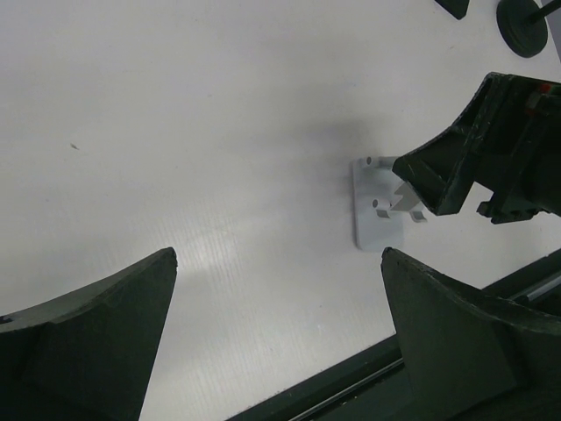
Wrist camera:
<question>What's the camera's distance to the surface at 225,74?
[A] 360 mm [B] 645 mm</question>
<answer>[A] 360 mm</answer>
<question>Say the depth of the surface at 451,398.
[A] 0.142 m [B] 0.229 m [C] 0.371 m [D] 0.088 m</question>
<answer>[D] 0.088 m</answer>
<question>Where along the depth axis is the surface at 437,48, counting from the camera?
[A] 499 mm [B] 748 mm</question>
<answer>[A] 499 mm</answer>
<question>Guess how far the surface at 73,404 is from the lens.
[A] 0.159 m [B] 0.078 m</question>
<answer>[B] 0.078 m</answer>
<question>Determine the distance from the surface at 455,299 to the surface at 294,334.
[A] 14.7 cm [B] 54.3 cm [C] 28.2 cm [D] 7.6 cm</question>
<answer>[C] 28.2 cm</answer>
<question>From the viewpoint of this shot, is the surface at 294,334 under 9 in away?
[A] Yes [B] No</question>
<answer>[B] No</answer>
